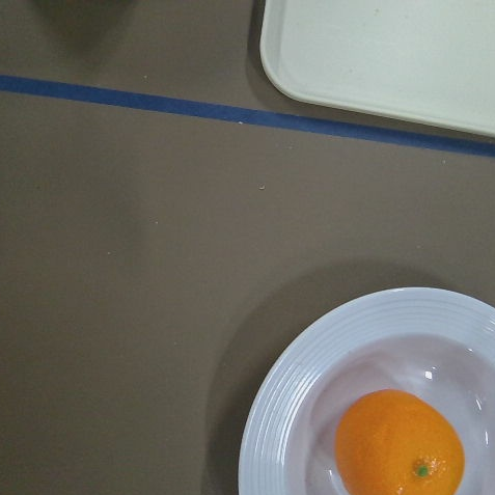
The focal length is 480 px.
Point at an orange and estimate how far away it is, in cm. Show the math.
Location: (396, 448)
Opposite edges: (335, 443), (460, 443)
Apparent size = 460 − 335 = 125 px
True size ≈ 7.2 cm
Distance from the camera = focal length × true size / apparent size = 480 × 7.2 / 125 = 27.6 cm
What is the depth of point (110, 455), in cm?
30.6
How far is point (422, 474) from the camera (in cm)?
26.9
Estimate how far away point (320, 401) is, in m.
0.300
